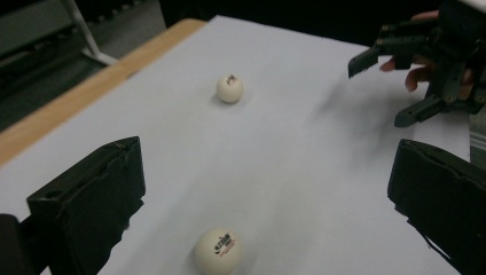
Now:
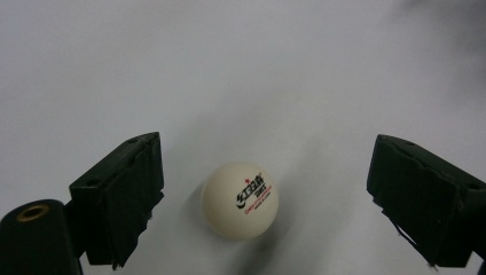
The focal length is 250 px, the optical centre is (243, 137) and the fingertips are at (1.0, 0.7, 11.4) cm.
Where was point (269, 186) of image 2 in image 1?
[234, 239]
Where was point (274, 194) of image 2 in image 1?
[237, 244]
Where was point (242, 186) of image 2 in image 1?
[217, 241]
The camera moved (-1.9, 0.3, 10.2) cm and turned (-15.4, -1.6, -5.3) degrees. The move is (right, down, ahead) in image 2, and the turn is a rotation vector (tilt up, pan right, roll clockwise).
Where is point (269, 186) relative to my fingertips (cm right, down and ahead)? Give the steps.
Same point in image 1: (234, 239)
Lens distortion: small
With the camera's turn undone = (234, 239) rotated by (15.4, 1.6, 5.3) degrees = (236, 166)
Shift in x = 236 - 269 = -33 px
Pixels from centre = 236 - 243 = -7 px
Depth = (focal length * move right - pixels from centre * move ahead) / shift = (250 * (-1.9) - (-7) * 10.2) / (-33) = (-475 - (-71.4)) / (-33) = -403.6 / (-33) = 12.2 cm
Right of the camera = (x - centre x) * depth / focal length = (269 - 243) * 12.2 / 250 = 1.3 cm
Down from the camera = (y - centre y) * depth / focal length = (186 - 137) * 12.2 / 250 = 2.4 cm
Offset = (right, down, depth) - fingertips = (1.3, 2.4, 12.2) - (1.0, 0.7, 11.4) = (0.3, 1.7, 0.8) cm
If I closed now, would that point be between the fingertips? no
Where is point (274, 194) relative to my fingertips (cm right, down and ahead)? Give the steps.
Same point in image 1: (237, 244)
Lens distortion: small
With the camera's turn undone = (237, 244) rotated by (15.4, 1.6, 5.3) degrees = (238, 171)
Shift in x = 238 - 274 = -36 px
Pixels from centre = 238 - 243 = -5 px
Depth = (focal length * move right - pixels from centre * move ahead) / shift = (250 * (-1.9) - (-5) * 10.2) / (-36) = (-475 - (-51)) / (-36) = -424 / (-36) = 11.8 cm
Right of the camera = (x - centre x) * depth / focal length = (274 - 243) * 11.8 / 250 = 1.5 cm
Down from the camera = (y - centre y) * depth / focal length = (194 - 137) * 11.8 / 250 = 2.7 cm
Offset = (right, down, depth) - fingertips = (1.5, 2.7, 11.8) - (1.0, 0.7, 11.4) = (0.5, 2.0, 0.4) cm
If I closed now, would that point be between the fingertips? no
